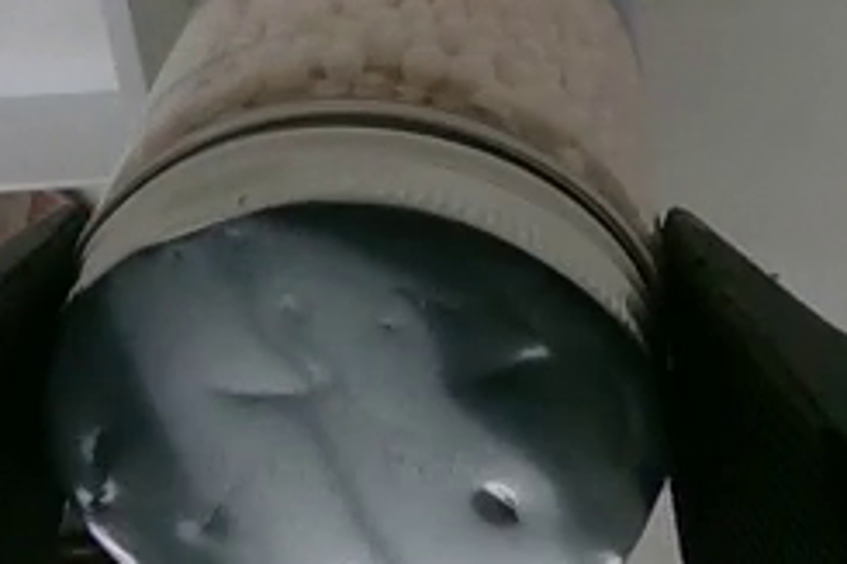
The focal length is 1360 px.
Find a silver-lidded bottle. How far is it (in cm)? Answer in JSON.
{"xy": [350, 403], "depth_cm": 11.3}
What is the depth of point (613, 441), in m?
0.113
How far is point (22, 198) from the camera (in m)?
0.277
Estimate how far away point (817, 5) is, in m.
0.263
